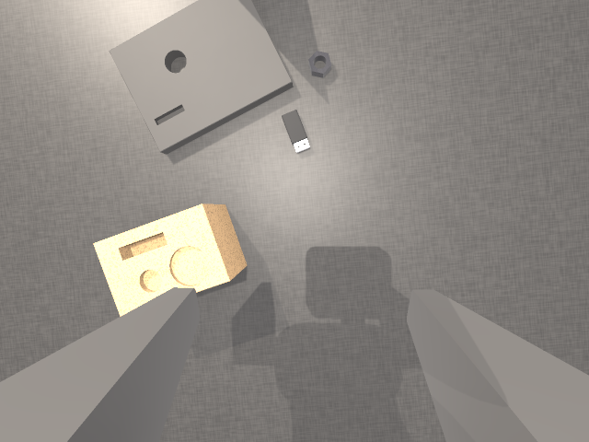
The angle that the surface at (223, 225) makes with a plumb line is 0 deg.
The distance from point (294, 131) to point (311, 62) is 7 cm.
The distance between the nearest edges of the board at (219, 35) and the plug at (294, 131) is 2 cm.
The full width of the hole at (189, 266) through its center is 3 cm.
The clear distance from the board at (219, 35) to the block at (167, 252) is 7 cm.
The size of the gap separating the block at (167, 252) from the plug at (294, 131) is 9 cm.
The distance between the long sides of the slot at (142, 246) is 1 cm.
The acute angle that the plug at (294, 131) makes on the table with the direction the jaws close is 68 deg.
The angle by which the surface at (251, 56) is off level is 0 deg.
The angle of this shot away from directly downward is 4 deg.
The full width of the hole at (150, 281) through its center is 2 cm.
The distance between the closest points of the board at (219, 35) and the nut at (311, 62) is 2 cm.
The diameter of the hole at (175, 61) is 2 cm.
